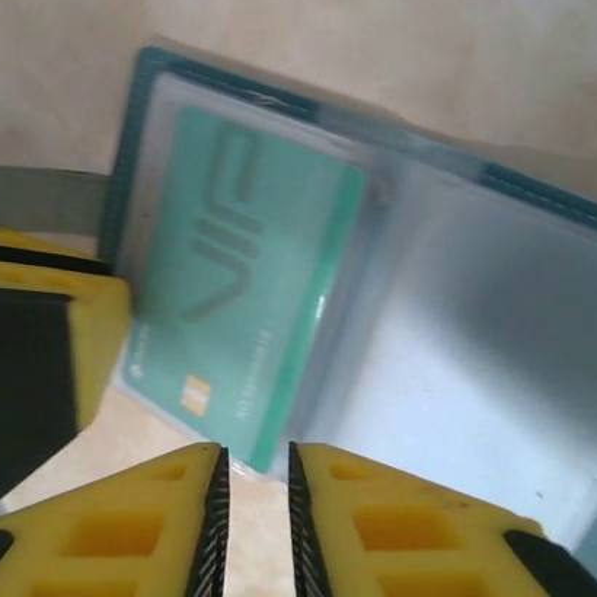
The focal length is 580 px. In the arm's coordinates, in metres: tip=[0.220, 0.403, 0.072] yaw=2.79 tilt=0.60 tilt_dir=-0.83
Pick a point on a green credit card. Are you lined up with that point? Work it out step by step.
Green credit card: at (258, 207)
Going straight down, the gripper lands at: (373, 365)
Offset right in the picture ≈ -0.029 m
Offset up in the picture ≈ 0.037 m
Picture right, in the arm's axes = (cos(yaw), sin(yaw)) = (cos(2.79), sin(2.79)) = (-0.939, 0.344)
Picture up, in the arm's axes = (-sin(yaw), cos(yaw)) = (-0.344, -0.939)
Move = offset right × picture right + offset up × picture up = -0.029 × (-0.939, 0.344) + 0.037 × (-0.344, -0.939) = (0.015, -0.045) m
Goal = tip + move = (0.220, 0.403) + (0.015, -0.045) = (0.235, 0.358) m
Length of the move = √(0.015² + (-0.045)²) = 0.047 m
Lined up (within 0.02 m)? 0.047 ≥ 0.02, so no
